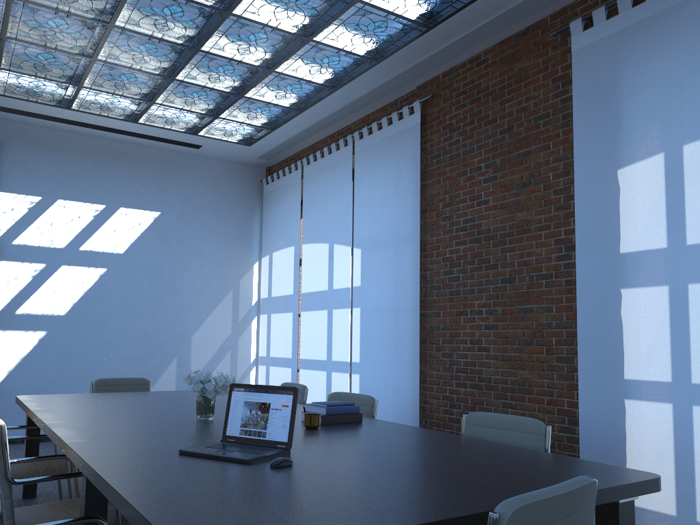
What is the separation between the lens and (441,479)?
2145 millimetres

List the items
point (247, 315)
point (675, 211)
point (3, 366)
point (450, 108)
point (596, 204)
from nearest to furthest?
point (675, 211)
point (596, 204)
point (450, 108)
point (3, 366)
point (247, 315)

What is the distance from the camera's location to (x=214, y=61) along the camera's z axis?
5.95m

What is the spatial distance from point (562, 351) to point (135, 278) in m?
5.87

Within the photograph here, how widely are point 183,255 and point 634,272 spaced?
629 centimetres

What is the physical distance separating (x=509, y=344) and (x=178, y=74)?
4.24 metres

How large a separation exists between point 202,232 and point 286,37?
4026 mm

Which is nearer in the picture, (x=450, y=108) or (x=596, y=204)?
(x=596, y=204)

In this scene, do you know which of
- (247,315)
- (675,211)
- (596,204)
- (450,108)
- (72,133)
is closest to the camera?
(675,211)

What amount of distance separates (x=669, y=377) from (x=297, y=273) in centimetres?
520

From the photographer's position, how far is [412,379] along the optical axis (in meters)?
6.05

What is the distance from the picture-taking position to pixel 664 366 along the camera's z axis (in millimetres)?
3923

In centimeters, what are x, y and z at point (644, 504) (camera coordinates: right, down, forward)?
(194, 143, 397)

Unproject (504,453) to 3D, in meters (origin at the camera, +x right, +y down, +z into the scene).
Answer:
(0.68, 0.74, 2.68)

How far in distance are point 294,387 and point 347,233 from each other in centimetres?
471

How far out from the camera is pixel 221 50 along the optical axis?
5.72 meters

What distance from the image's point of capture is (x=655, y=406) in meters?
3.95

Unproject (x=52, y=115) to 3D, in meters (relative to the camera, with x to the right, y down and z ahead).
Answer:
(-3.63, -2.09, 7.40)

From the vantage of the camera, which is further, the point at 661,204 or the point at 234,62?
the point at 234,62

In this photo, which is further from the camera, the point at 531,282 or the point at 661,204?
the point at 531,282

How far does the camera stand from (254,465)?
2.35m

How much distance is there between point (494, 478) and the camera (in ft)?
7.12

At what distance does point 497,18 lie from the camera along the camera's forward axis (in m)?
5.03
